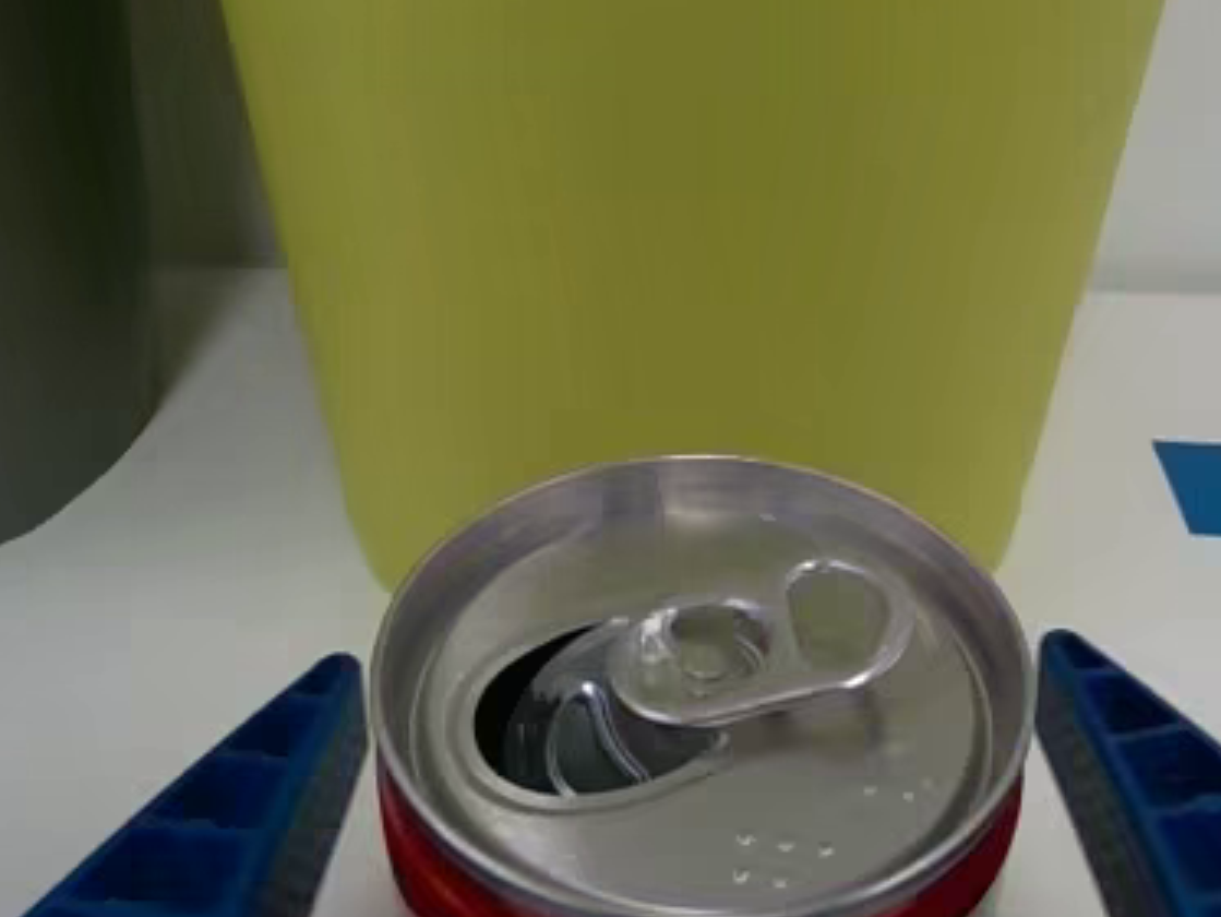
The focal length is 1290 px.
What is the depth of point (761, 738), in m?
0.10
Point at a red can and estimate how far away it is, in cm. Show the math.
Location: (698, 862)
Endpoints: (407, 905), (990, 905)
Span in the image = 990 − 407 = 583 px
Physical span ≈ 4.2 cm
Distance from the camera = focal length × physical span ÷ span in the image = 1290 × 4.2 ÷ 583 = 9.3 cm
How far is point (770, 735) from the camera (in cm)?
9.5
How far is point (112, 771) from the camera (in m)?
0.22
